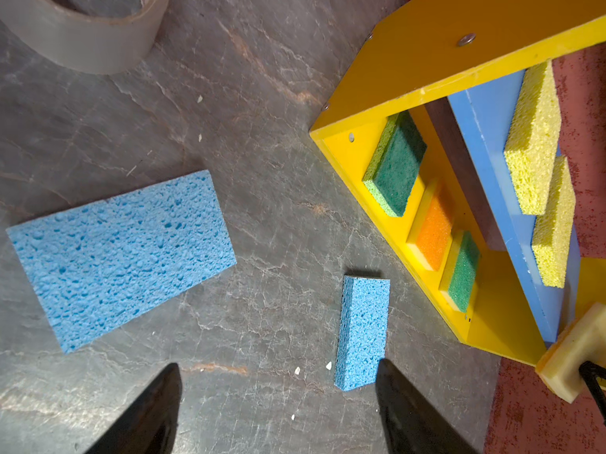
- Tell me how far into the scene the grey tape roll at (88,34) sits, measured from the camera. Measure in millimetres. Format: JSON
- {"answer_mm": 129}
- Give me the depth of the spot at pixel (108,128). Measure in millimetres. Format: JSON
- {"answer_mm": 166}
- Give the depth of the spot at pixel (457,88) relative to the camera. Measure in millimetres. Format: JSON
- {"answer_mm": 183}
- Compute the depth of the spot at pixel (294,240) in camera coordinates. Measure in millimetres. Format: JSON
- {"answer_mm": 274}
